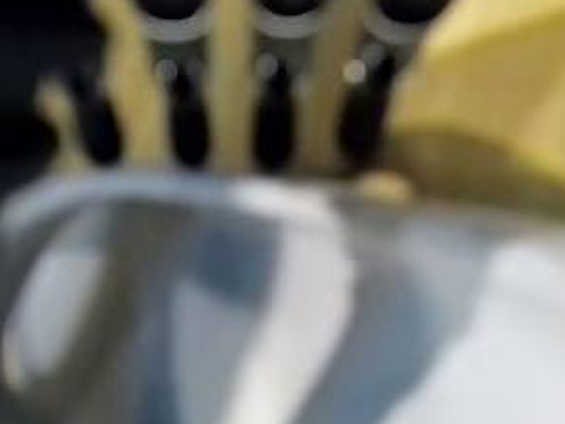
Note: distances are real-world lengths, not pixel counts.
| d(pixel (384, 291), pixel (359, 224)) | 2.0 centimetres. |
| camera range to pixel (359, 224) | 13.6 centimetres. |
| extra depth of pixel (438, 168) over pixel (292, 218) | 8.9 centimetres. |
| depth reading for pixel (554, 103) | 21.0 centimetres. |
